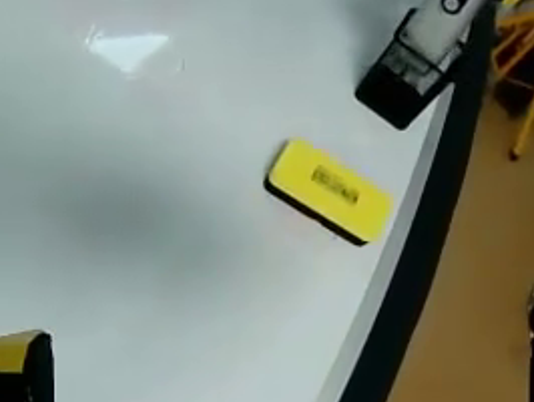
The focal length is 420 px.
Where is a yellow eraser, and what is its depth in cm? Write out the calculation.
Pixel: (310, 179)
Opposite edges: (278, 160), (384, 226)
Span in the image = √((384 − 278)² + (226 − 160)²) = 125 px
Real span ≈ 11.0 cm
Distance from the camera = focal length × real span ÷ span in the image = 420 × 11.0 ÷ 125 = 37.0 cm
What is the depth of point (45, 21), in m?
0.377
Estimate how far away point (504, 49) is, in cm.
190.8
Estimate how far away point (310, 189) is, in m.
0.361
